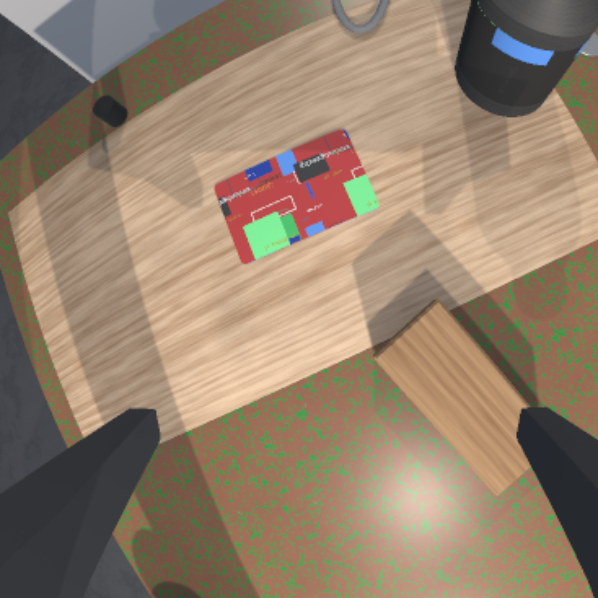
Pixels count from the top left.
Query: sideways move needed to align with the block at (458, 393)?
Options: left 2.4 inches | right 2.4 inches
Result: right 2.4 inches
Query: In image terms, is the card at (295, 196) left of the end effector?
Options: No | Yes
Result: Yes
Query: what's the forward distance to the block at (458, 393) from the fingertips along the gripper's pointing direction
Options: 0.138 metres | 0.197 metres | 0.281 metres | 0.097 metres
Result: 0.097 metres
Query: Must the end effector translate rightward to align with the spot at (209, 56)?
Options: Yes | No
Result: No
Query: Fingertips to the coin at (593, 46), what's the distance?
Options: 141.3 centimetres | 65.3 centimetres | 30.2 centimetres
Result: 30.2 centimetres
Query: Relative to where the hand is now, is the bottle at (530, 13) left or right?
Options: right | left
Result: right
